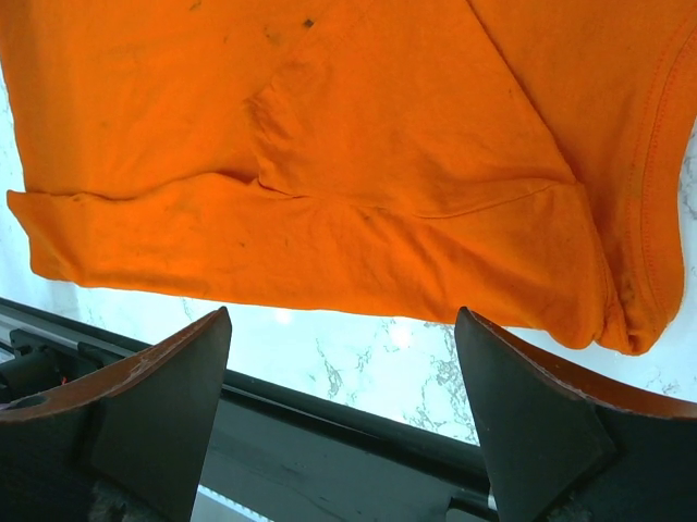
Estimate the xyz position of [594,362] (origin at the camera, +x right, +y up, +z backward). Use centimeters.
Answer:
(14.4, -5.8, -24.5)

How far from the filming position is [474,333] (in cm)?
12.9

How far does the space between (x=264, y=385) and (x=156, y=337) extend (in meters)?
0.141

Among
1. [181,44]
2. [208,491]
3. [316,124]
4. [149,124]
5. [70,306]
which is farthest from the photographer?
[70,306]

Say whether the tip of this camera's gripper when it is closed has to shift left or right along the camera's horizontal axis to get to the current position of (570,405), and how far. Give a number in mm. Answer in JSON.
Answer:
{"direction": "right", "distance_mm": 41}

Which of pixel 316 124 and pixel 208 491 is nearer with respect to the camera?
pixel 316 124

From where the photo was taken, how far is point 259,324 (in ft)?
1.200

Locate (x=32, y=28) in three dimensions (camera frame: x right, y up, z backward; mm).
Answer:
(-316, 235, -424)

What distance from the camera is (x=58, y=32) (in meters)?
0.405

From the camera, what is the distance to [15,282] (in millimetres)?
564

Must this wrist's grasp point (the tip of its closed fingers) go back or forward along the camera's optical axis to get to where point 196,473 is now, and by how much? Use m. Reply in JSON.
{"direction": "back", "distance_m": 0.031}

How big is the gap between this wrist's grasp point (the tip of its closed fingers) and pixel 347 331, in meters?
0.177

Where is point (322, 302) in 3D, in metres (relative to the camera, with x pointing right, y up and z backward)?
(-0.018, -0.031, -0.325)

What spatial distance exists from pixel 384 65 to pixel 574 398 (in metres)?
0.236

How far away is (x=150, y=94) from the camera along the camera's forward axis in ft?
1.189

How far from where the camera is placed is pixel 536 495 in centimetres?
8.8

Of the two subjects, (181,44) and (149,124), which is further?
(149,124)

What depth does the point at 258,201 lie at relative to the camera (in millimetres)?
330

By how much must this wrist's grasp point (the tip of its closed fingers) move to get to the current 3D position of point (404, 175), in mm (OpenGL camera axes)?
(38, 75, -119)

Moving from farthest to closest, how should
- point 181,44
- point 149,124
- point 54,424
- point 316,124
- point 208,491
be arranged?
point 208,491
point 149,124
point 181,44
point 316,124
point 54,424

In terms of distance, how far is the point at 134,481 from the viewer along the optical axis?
0.273ft

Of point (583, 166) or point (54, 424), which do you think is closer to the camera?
point (54, 424)

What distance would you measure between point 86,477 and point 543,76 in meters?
0.250

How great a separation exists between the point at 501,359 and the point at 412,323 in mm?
192

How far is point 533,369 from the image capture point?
0.301ft

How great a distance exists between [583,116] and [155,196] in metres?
0.341

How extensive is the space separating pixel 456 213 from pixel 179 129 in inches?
9.55
